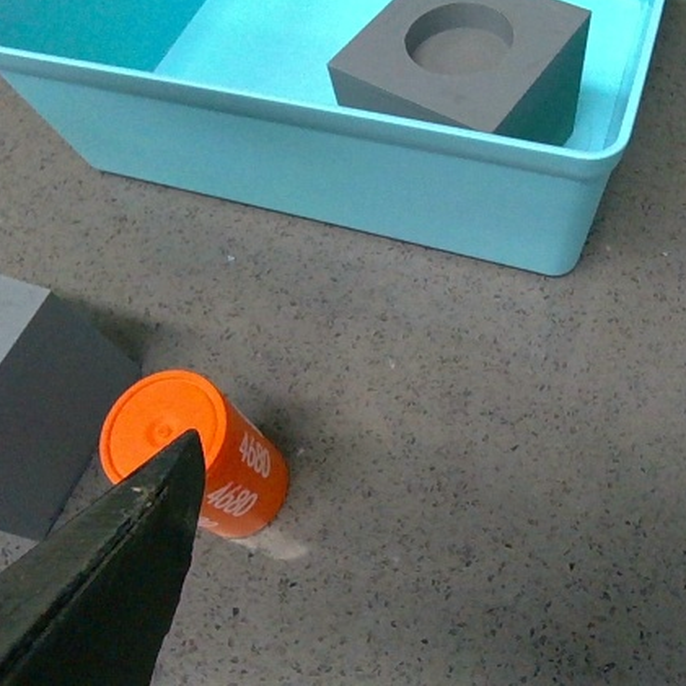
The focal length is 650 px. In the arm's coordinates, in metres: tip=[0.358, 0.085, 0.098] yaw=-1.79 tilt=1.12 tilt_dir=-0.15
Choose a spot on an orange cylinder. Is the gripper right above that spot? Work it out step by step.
Orange cylinder: at (167, 404)
Going straight down, the gripper lands at: (483, 620)
Error right in the image ≈ -0.105 m
Error up in the image ≈ 0.058 m
Image right, in the arm's axes = (cos(yaw), sin(yaw)) = (cos(-1.79), sin(-1.79)) = (-0.217, -0.976)
Image up, in the arm's axes = (-sin(yaw), cos(yaw)) = (0.976, -0.217)
Move = error right * image right + error up * image up = -0.105 * (-0.217, -0.976) + 0.058 * (0.976, -0.217) = (0.079, 0.090) m
Goal = tip + move = (0.358, 0.085) + (0.079, 0.090) = (0.437, 0.175) m
Distance to move = sqrt(0.079^2 + 0.090^2) = 0.120 m
Lined up (within 0.02 m)? 0.120 >= 0.02, so no
